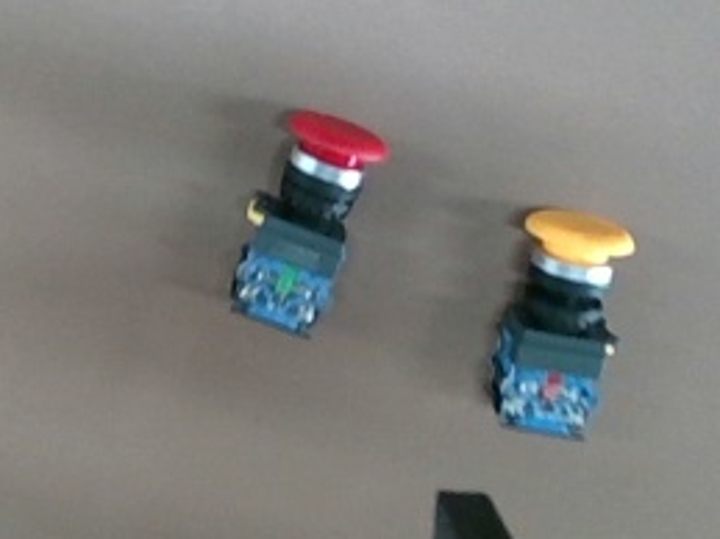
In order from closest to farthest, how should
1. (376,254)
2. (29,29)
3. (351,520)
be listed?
(29,29) < (376,254) < (351,520)

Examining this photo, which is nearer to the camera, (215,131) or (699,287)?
(215,131)

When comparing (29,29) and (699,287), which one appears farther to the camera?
(699,287)

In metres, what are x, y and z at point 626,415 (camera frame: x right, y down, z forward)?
(0.104, 0.056, 0.456)

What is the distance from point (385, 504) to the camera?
0.460 meters

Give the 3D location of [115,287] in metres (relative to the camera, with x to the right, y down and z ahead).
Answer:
(-0.097, 0.008, 0.425)

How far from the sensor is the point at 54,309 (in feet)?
1.397

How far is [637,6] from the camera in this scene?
409mm

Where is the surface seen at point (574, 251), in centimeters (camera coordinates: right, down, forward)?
(7.6, -0.8, 40.5)

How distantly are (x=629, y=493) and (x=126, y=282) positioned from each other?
21.9 centimetres

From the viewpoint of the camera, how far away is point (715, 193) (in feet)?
1.418

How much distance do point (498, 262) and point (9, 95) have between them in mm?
201

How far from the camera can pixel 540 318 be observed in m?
0.418

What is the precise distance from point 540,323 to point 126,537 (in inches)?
7.54

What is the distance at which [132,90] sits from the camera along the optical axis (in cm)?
40.3

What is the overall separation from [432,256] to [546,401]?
2.65 inches

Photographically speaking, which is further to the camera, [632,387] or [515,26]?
[632,387]

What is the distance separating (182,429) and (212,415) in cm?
1.4

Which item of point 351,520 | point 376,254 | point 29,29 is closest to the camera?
point 29,29

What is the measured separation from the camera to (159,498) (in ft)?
1.485

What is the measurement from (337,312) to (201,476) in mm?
90

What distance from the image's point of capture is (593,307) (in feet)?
1.364

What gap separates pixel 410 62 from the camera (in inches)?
16.08
